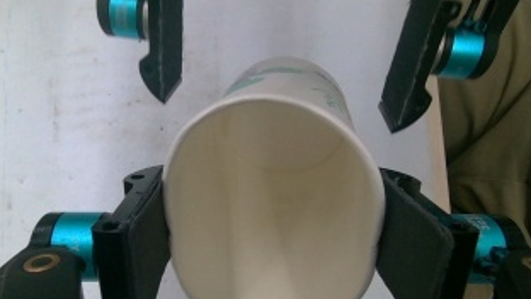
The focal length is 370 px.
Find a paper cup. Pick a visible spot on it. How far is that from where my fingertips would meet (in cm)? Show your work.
Where the fingertips would meet: at (266, 212), depth ≈ 11.4 cm
Paper cup: at (276, 196), depth ≈ 15.8 cm
Forward = object depth - fingertip depth = 15.8 - 11.4 = 4.4 cm
Right of the fingertips ≈ 0.8 cm
Down from the fingertips ≈ -0.4 cm
Straight-line distance = √(forward² + right² + down²) = √(4.4² + 0.8² + (-0.4)²) = 4.5 cm
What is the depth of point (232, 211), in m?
0.140
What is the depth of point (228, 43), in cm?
26.4
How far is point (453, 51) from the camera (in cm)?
11.0
